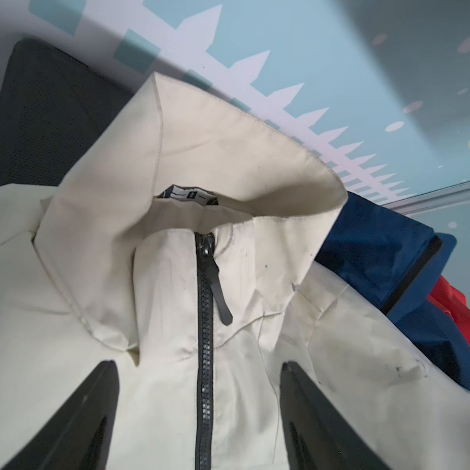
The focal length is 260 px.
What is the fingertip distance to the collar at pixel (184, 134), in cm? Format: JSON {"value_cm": 14}
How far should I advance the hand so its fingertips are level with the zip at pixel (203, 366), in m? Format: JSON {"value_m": 0.05}
